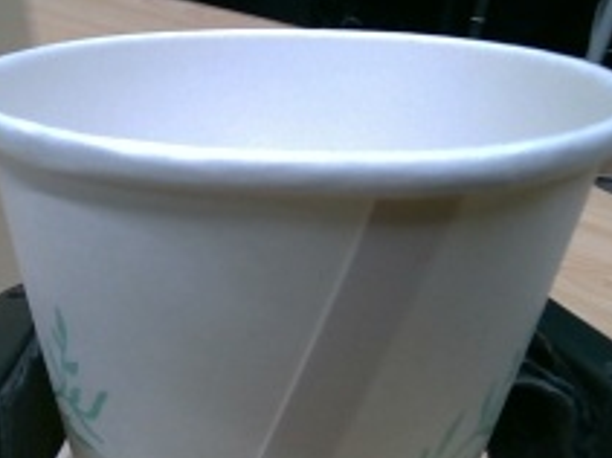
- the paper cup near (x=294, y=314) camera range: 0.05 meters
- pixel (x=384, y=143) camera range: 0.10 meters
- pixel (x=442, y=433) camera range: 0.06 meters
